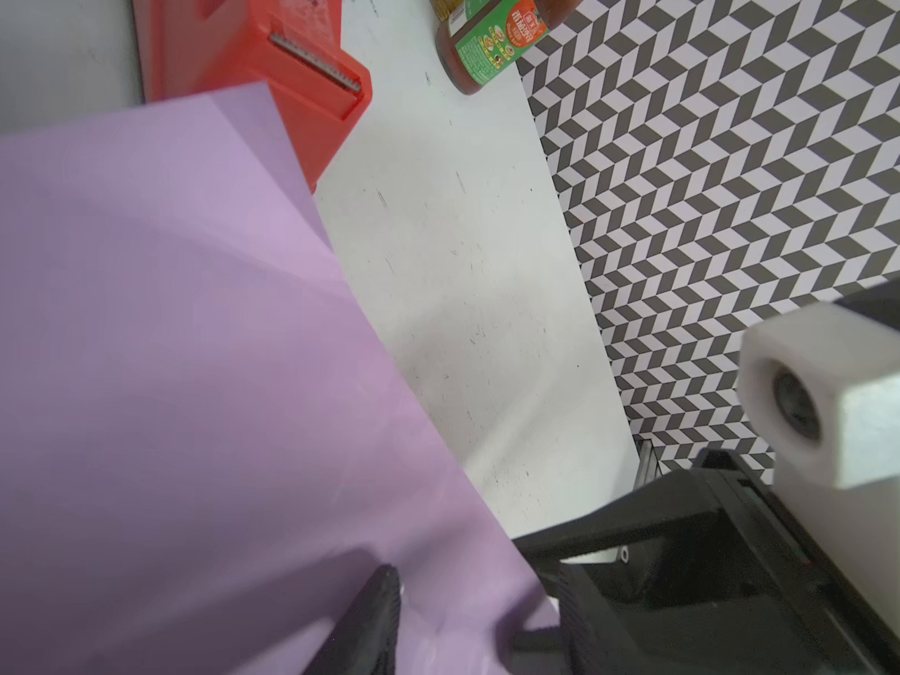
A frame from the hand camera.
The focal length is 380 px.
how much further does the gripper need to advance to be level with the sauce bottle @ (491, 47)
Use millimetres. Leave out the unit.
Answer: 332
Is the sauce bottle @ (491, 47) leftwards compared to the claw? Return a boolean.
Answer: false
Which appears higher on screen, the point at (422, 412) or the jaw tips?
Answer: the point at (422, 412)
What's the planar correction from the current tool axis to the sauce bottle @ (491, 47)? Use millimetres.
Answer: 31 right / 162 up
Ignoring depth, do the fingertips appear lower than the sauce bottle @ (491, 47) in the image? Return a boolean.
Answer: true
